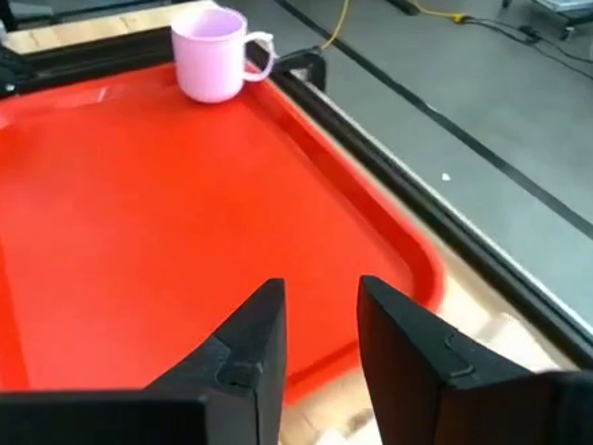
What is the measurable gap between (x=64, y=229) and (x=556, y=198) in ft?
6.158

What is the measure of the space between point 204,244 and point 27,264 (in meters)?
0.152

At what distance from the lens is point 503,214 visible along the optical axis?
5.603 ft

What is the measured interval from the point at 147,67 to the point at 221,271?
0.360 meters

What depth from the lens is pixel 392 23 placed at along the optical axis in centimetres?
271.8

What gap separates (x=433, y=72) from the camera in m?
2.372

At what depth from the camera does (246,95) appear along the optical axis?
22.26 inches

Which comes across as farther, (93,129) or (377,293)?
(93,129)

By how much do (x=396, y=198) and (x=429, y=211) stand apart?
38mm

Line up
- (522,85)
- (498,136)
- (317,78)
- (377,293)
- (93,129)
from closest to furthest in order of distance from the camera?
(377,293) < (93,129) < (317,78) < (498,136) < (522,85)

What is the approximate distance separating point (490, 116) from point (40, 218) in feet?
7.090

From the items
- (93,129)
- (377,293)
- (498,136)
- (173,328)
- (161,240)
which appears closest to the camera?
(377,293)

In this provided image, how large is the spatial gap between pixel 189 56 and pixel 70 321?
0.317 metres

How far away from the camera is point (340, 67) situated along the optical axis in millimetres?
2331

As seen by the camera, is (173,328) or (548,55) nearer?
(173,328)

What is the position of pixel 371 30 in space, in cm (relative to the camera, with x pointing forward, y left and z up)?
(264.3, -44.8, 114.4)

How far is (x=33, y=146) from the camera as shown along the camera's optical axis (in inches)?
18.53

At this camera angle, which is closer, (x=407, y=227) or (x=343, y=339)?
(x=343, y=339)

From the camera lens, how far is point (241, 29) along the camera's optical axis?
0.501 m

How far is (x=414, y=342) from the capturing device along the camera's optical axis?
0.071 meters

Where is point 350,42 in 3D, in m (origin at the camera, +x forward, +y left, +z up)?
(2.519, -0.303, 1.022)

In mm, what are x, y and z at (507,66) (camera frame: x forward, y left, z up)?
(2491, -1175, 871)

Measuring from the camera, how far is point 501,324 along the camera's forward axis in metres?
0.353
